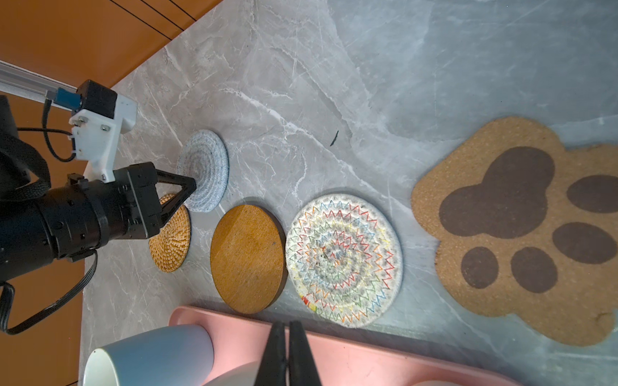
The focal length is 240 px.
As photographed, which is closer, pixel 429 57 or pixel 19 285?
pixel 429 57

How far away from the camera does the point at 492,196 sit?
168mm

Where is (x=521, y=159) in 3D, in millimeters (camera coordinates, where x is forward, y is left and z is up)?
(163, -132, 19)

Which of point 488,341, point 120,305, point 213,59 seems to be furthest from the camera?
point 120,305

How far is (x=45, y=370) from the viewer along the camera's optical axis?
47.6 centimetres

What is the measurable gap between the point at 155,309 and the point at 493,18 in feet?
1.607

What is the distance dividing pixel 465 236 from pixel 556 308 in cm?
5.4

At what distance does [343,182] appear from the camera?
22.5 cm

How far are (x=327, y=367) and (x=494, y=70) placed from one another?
0.250 m

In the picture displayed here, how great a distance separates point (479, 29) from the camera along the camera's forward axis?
186 millimetres

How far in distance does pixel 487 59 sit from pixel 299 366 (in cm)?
21.6

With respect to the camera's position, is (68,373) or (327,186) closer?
(327,186)

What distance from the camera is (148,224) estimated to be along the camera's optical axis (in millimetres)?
221

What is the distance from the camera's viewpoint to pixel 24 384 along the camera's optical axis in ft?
1.477

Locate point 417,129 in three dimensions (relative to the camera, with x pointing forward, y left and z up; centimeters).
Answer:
(19.9, -8.4, 4.7)

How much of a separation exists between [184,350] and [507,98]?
35.2cm

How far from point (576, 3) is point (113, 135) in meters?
0.364

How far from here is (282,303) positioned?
0.801ft

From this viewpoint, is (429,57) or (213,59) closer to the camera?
(429,57)

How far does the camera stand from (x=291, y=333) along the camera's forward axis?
0.272ft

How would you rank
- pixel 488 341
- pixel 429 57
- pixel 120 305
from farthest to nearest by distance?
1. pixel 120 305
2. pixel 429 57
3. pixel 488 341

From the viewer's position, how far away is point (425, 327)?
18.4 centimetres

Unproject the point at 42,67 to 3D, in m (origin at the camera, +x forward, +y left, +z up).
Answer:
(0.468, 0.558, 0.246)
